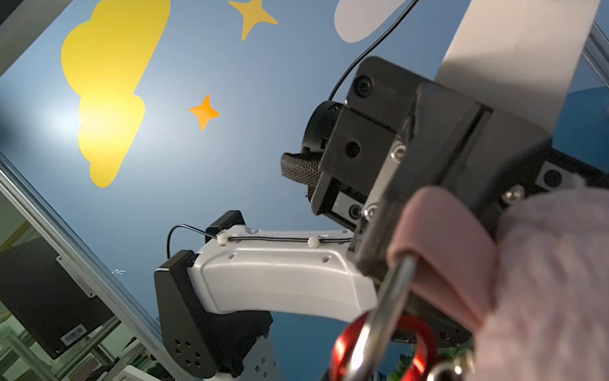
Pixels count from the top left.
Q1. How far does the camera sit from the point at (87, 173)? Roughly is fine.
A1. It's 35in away.

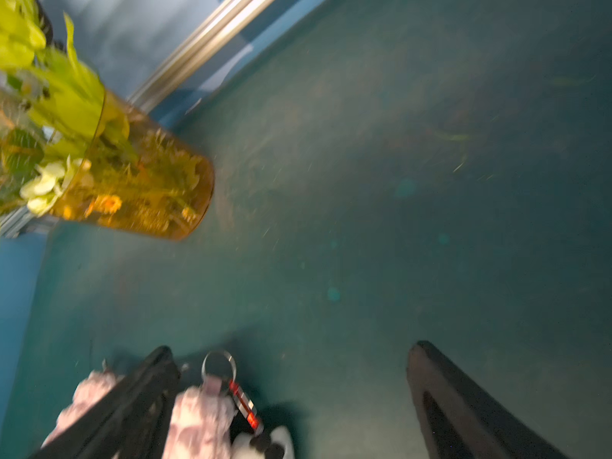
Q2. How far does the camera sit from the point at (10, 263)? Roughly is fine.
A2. It's 24in away.

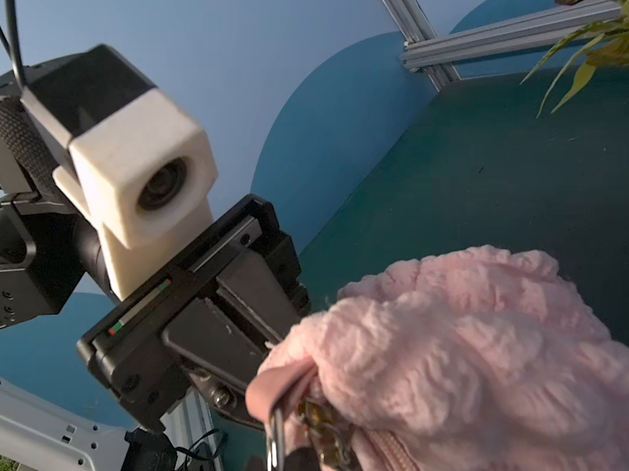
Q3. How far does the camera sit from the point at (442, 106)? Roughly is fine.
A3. It's 31in away.

